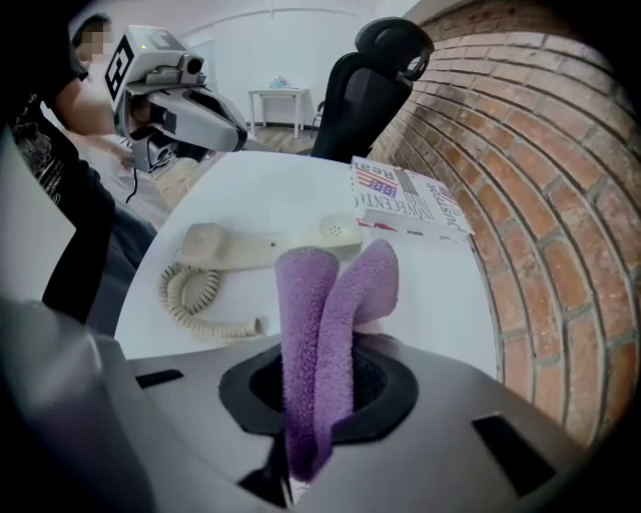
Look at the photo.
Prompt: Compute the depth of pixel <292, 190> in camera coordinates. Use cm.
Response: 25.5 cm.

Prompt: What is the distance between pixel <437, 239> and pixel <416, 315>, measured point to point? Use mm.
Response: 162 mm.

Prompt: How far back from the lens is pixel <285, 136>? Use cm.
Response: 226.0 cm.

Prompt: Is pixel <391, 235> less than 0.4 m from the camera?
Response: Yes.

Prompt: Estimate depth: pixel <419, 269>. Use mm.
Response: 211 mm.

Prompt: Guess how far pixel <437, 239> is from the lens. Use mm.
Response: 249 mm.

